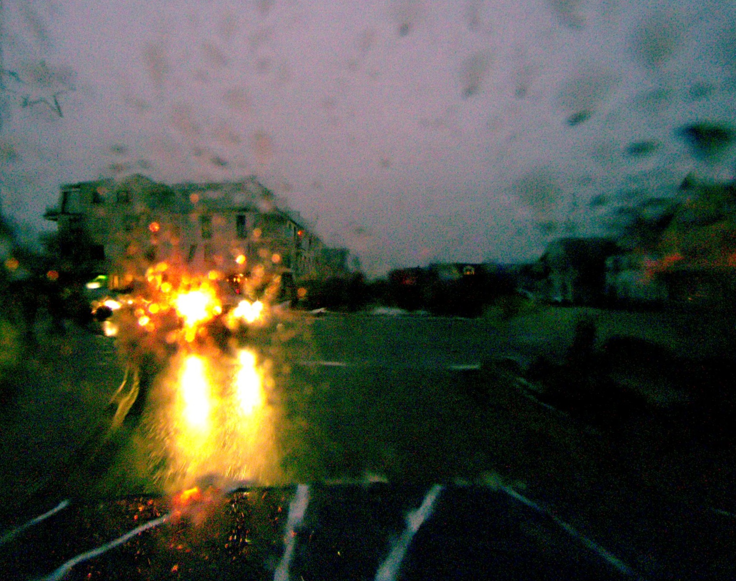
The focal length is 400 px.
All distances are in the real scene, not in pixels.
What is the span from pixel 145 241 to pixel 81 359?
3895cm

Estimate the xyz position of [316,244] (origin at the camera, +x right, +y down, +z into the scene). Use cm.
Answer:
(-912, -762, 6540)

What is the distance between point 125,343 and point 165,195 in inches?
1611

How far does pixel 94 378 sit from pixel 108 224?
1686 inches

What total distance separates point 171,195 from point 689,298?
167 ft

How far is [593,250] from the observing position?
64190 millimetres

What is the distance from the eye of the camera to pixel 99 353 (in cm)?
778

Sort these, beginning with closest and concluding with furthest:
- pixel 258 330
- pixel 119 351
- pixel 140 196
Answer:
pixel 119 351
pixel 258 330
pixel 140 196

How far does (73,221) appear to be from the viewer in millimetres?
40198

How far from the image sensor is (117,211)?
39.9 meters

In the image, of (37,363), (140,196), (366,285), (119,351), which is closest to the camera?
(37,363)

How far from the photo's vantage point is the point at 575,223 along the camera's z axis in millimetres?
31978

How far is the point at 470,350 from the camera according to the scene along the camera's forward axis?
9.86 meters

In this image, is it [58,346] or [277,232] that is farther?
[277,232]

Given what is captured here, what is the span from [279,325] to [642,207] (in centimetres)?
5078

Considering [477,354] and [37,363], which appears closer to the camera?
[37,363]

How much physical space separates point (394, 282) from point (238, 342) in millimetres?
12453

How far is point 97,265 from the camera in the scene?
3999 cm

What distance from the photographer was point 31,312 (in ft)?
29.7

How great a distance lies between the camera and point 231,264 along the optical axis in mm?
40241

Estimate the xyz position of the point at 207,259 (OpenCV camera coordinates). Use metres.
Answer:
(-17.44, -3.28, 40.34)

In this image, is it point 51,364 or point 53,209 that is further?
point 53,209

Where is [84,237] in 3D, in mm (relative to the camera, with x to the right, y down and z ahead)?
(-32023, -5898, 40022)
